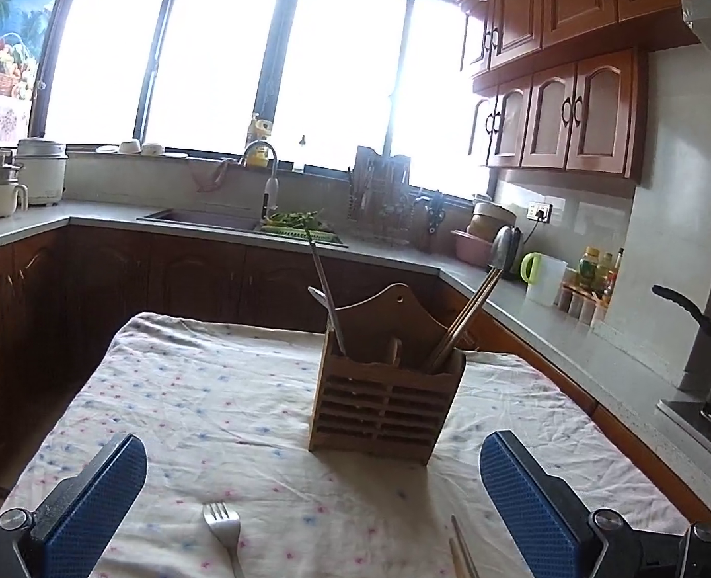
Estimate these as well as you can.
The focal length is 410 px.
### Which of pixel (271, 270) or pixel (296, 471) is the shorter distance from the camera? Return JSON.
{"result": "pixel (296, 471)"}

### Work out how far pixel (331, 147) is from pixel (296, 471). (Unit: m) Return JSON.
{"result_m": 1.93}

### Along the viewing direction, how far away is pixel (404, 439) (m)? Return JSON.
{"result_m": 0.43}

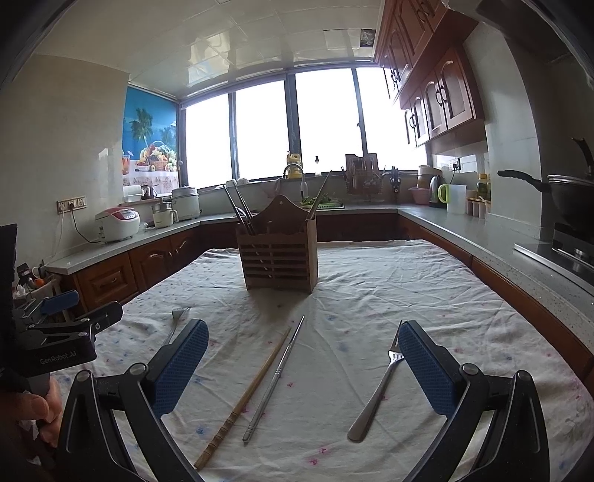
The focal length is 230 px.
### Which of pixel (446, 234) or pixel (201, 280) is the shorter distance from the camera? Return JSON.
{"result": "pixel (201, 280)"}

### Work out how far pixel (201, 280) is from pixel (193, 291). (Unit: m) Return JSON.
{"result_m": 0.06}

### Along the viewing direction, how far away is pixel (286, 111) (m)? Return JSON.
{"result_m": 1.98}

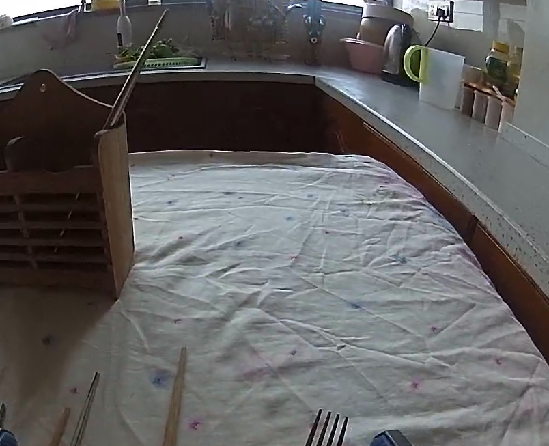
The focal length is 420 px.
### Which of pixel (406, 286) or pixel (502, 212) is the shorter distance from the camera? Return JSON.
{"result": "pixel (406, 286)"}

### Work out how far pixel (485, 380) is from pixel (263, 367). (Unit: m) Return JSON.
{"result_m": 0.17}

### Along the viewing direction, how far away is pixel (211, 110) (m)? Return JSON.
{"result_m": 1.32}

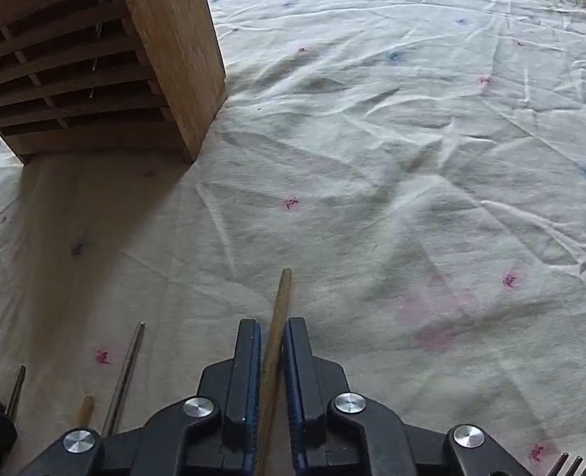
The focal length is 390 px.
### Which of pixel (562, 437) or pixel (371, 110) is the shorter distance from the camera? Return JSON.
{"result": "pixel (562, 437)"}

### Work out how far pixel (401, 376) is from pixel (562, 437). (Unit: m) Return JSON.
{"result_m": 0.06}

### Along the viewing direction, how far away is pixel (158, 132) (m)? Return JSON.
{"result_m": 0.17}

